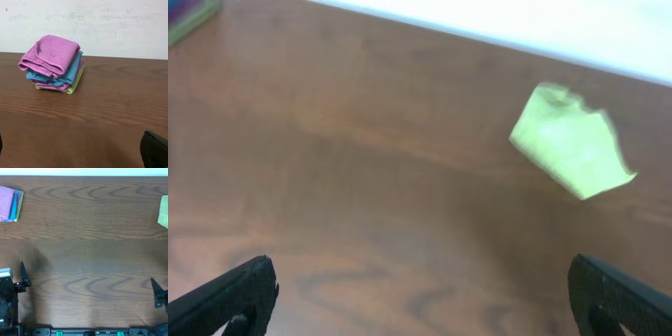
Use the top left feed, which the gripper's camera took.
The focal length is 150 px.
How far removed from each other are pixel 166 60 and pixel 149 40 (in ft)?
0.322

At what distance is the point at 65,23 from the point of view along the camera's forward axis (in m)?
0.615

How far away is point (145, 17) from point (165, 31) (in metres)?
0.090

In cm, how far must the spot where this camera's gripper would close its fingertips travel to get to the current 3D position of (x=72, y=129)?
22.4

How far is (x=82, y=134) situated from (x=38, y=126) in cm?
9.3

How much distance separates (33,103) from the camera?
373mm

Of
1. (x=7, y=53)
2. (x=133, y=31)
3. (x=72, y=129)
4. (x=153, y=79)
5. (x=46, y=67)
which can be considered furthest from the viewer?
(x=7, y=53)

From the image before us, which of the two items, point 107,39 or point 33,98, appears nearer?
point 33,98

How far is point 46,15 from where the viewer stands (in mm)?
606

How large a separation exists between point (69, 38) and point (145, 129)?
472 millimetres

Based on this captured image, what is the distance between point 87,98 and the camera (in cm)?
39.7

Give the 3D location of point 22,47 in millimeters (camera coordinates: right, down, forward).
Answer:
(-292, -171, 690)

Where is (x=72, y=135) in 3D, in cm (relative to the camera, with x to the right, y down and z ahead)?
(-2.4, 10.1, 29.7)

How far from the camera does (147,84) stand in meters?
0.457

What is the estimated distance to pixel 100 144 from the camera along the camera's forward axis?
28.4cm

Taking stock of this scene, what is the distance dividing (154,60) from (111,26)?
0.209 meters

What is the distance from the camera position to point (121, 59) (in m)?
0.597

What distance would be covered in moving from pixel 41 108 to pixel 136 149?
0.718 feet

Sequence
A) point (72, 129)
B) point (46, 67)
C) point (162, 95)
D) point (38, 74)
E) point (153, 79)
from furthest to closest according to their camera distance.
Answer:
point (153, 79) > point (162, 95) > point (38, 74) > point (46, 67) > point (72, 129)

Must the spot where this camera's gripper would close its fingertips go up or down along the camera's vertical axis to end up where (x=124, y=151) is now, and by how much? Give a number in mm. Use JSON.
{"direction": "down", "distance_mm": 85}

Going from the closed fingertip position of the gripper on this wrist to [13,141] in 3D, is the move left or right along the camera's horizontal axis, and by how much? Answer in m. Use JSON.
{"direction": "left", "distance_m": 0.125}

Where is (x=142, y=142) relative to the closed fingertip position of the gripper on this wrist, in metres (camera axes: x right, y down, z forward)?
(0.046, 0.003, 0.003)

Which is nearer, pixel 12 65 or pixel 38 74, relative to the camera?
pixel 38 74

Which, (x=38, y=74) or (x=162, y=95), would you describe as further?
(x=162, y=95)

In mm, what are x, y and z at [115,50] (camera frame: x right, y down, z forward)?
(128, -138, 641)

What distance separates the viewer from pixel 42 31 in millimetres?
643

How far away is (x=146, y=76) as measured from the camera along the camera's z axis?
0.497 meters
